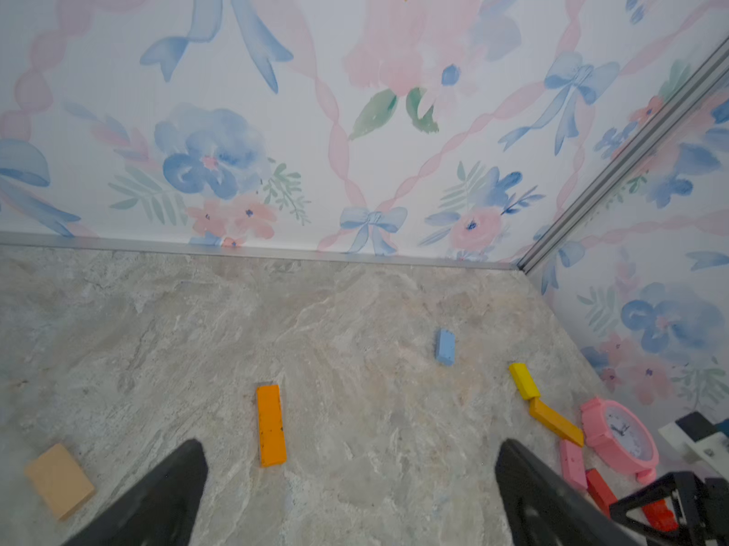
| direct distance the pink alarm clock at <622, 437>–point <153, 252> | 83.4 centimetres |
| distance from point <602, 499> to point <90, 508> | 65.0 centimetres |
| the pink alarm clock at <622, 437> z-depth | 54.1 centimetres |
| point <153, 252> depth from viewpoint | 47.2 centimetres |
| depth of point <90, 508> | 27.6 centimetres |
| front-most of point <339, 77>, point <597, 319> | point <339, 77> |
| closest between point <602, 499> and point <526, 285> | point <602, 499> |
